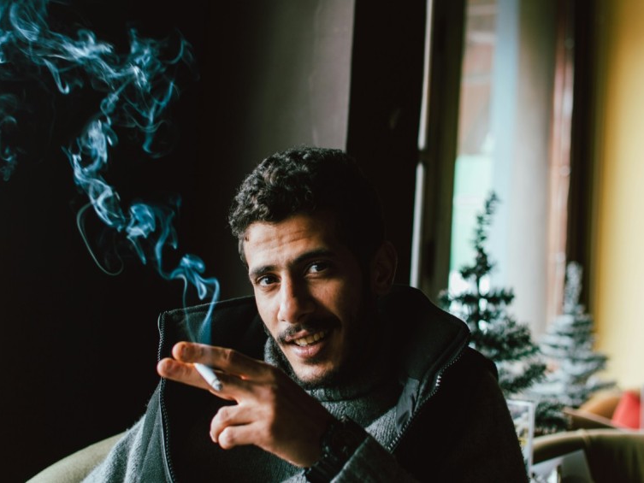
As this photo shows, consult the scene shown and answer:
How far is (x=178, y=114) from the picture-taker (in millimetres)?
2180

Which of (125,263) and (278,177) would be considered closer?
(278,177)

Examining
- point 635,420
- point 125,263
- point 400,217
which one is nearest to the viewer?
point 125,263

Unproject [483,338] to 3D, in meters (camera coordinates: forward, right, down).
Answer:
(2.22, 0.52, 0.32)

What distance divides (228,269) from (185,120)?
0.50 meters

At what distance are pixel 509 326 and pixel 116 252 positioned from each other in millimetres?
1255

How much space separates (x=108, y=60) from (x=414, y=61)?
109cm

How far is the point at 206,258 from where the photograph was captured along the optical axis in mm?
2235

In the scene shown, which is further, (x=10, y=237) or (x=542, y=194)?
(x=542, y=194)

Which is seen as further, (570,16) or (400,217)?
(570,16)

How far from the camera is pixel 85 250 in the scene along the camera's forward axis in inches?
74.1

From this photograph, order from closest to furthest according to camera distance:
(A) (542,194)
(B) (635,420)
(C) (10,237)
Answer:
1. (C) (10,237)
2. (B) (635,420)
3. (A) (542,194)

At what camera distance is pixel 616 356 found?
5.80 metres

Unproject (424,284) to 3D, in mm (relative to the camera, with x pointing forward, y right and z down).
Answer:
(3138, 470, 196)

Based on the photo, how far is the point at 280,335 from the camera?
1.39 meters

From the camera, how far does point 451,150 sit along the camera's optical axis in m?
3.32

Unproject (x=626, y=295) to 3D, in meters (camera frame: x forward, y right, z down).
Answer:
(5.73, 2.55, 0.45)

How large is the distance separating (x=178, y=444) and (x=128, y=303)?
694mm

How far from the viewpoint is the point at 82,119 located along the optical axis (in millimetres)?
1857

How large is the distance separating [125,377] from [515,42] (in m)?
4.04

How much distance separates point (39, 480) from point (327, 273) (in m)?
0.82

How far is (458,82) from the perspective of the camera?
3.38 metres

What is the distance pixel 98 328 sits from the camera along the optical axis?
1955mm
